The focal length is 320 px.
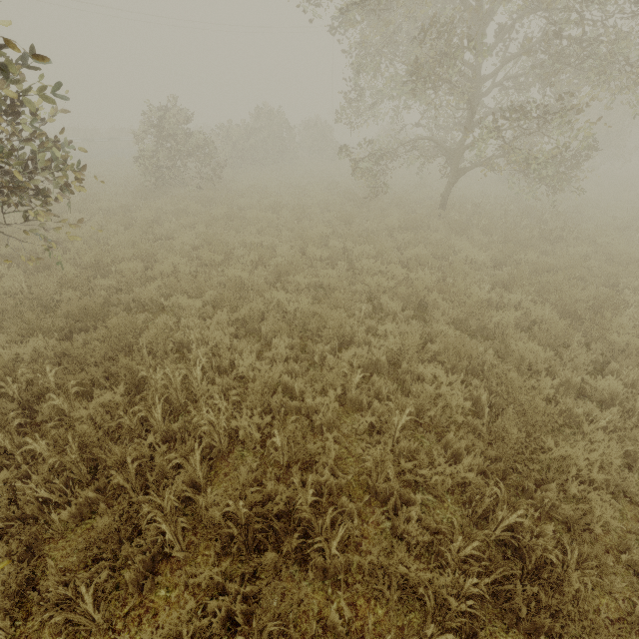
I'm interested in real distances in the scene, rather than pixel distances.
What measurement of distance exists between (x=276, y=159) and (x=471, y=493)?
71.1 ft

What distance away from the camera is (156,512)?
2891 mm

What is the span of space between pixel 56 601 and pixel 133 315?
4916 millimetres

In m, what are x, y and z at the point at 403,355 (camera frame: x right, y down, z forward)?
(1.37, 0.59, 5.19)

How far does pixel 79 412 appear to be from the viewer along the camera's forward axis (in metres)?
3.89

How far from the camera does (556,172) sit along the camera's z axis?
9945 mm

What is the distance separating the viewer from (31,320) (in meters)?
5.36

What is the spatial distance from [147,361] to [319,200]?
1121cm

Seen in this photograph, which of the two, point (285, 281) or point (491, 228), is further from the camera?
point (491, 228)

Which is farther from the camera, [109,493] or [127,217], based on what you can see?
[127,217]

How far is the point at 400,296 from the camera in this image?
267 inches

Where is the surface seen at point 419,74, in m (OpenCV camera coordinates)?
(2.47, -6.04, 7.88)

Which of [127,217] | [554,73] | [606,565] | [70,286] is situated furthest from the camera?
[127,217]

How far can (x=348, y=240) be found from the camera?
941 cm

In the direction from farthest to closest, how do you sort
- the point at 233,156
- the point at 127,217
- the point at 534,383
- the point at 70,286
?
the point at 233,156
the point at 127,217
the point at 70,286
the point at 534,383

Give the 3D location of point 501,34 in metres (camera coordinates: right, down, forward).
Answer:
(5.10, -7.98, 8.95)

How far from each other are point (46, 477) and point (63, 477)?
0.47 feet

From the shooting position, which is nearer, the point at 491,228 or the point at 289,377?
the point at 289,377

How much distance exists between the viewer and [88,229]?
9.08 m

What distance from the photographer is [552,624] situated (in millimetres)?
2467

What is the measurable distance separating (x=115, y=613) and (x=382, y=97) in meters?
15.1
